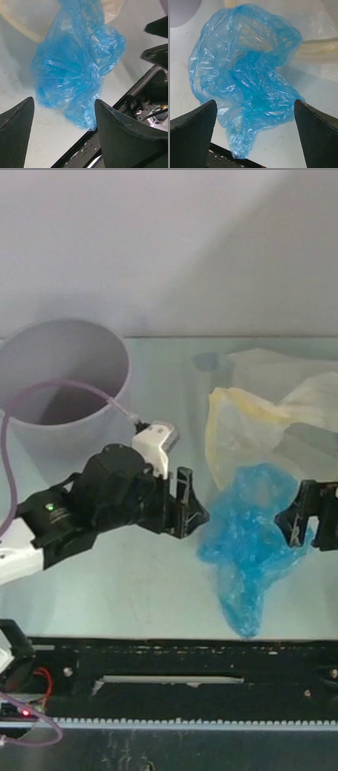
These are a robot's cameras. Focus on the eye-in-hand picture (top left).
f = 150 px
**Robot, how far forward along the approach axis is the bag @ <76, 66> from your fingertips? Measure in m. Leave out the unit.**
0.116

